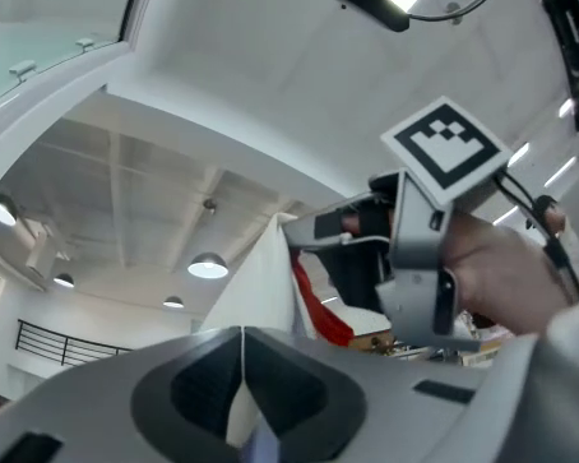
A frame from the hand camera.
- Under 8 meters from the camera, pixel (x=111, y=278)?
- yes
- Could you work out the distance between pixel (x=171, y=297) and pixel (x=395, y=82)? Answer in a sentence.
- The distance separating pixel (x=171, y=297) and pixel (x=395, y=82) is roughly 5.83 meters.
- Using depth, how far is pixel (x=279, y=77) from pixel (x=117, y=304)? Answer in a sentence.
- The Euclidean distance from pixel (x=279, y=77) to pixel (x=117, y=304) measures 6.17 meters.
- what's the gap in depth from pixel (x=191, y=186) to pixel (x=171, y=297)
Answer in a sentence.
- Compared with pixel (x=191, y=186), pixel (x=171, y=297) is farther from the lens by 1.03 meters.
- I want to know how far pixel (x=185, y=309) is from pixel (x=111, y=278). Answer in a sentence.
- The distance separating pixel (x=185, y=309) and pixel (x=111, y=278) is roughly 2.40 meters.
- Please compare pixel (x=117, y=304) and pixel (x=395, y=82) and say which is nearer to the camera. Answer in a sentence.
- Looking at pixel (x=117, y=304) and pixel (x=395, y=82), the camera sits closer to pixel (x=395, y=82).
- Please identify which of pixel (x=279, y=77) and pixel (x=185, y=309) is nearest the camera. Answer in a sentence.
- Weighing pixel (x=279, y=77) against pixel (x=185, y=309) for camera distance, the nearer is pixel (x=279, y=77).
